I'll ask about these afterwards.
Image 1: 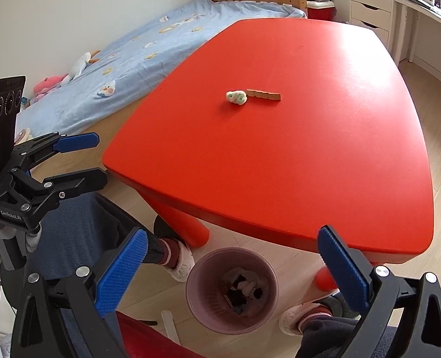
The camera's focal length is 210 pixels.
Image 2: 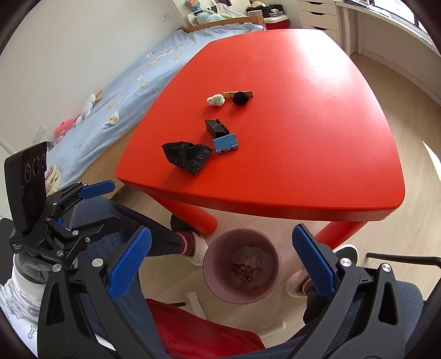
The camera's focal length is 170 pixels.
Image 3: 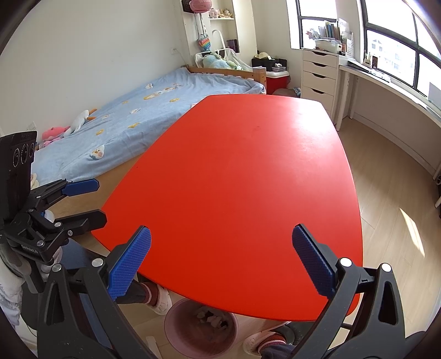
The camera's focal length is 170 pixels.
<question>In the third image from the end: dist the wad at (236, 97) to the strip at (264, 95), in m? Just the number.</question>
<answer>0.044</answer>
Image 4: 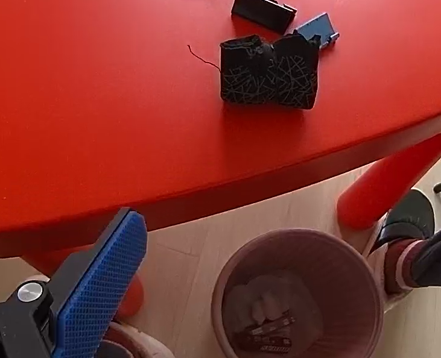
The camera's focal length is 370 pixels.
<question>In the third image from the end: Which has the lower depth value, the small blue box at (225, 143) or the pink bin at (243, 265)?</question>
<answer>small blue box</answer>
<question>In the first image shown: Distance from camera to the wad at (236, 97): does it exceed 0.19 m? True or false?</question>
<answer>true</answer>
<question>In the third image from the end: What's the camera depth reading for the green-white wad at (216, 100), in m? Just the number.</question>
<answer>0.284</answer>
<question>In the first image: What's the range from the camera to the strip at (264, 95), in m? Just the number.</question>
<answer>0.296</answer>
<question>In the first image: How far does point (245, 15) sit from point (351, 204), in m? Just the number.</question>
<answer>1.104</answer>
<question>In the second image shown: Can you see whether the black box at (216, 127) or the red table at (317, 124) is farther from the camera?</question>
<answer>black box</answer>
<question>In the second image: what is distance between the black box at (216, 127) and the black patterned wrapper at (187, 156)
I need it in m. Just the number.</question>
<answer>0.069</answer>
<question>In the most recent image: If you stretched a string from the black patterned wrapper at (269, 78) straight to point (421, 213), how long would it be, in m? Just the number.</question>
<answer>0.581</answer>
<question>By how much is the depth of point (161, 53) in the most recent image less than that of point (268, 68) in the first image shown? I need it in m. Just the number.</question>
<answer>0.139</answer>
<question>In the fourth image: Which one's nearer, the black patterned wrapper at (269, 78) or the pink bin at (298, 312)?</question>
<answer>black patterned wrapper</answer>
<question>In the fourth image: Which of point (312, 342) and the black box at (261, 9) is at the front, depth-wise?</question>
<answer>black box at (261, 9)</answer>
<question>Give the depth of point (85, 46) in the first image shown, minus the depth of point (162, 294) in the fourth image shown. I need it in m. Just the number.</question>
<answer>0.565</answer>
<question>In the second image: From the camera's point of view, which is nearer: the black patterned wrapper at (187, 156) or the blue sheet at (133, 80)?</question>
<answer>black patterned wrapper</answer>
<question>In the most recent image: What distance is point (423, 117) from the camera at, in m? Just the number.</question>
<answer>0.214</answer>
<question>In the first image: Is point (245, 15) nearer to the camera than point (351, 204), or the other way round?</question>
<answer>point (351, 204)</answer>
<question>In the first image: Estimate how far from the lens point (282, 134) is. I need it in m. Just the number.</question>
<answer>0.254</answer>
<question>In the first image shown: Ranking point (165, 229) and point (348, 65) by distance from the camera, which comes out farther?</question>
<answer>point (165, 229)</answer>
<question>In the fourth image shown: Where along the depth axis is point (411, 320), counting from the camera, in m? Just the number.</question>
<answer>0.615</answer>
